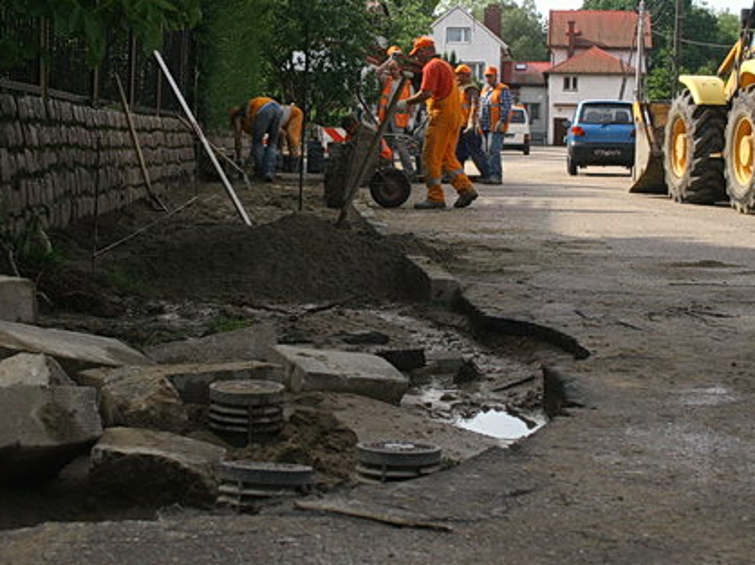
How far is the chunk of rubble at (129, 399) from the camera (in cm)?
407.4
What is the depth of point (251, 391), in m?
4.04
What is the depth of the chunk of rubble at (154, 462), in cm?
345.7
